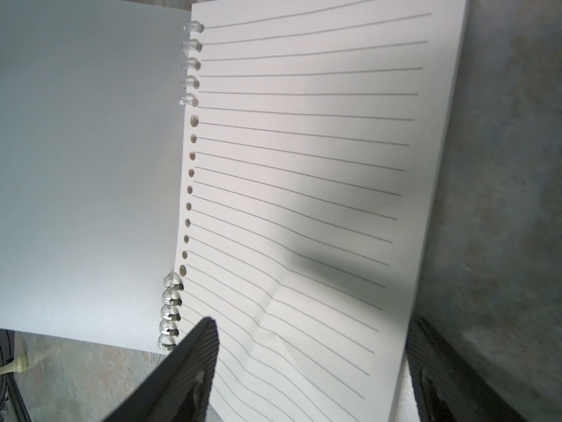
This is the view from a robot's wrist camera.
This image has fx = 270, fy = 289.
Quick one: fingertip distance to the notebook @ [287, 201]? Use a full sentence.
The Euclidean distance from the gripper fingertips to the notebook @ [287, 201] is 5.5 centimetres.
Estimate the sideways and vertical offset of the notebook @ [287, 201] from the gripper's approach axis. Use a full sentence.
To line the gripper up with the notebook @ [287, 201] in its own frame, it should move 1.1 centimetres left and 2.3 centimetres up.
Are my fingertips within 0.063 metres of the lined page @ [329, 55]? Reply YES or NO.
NO
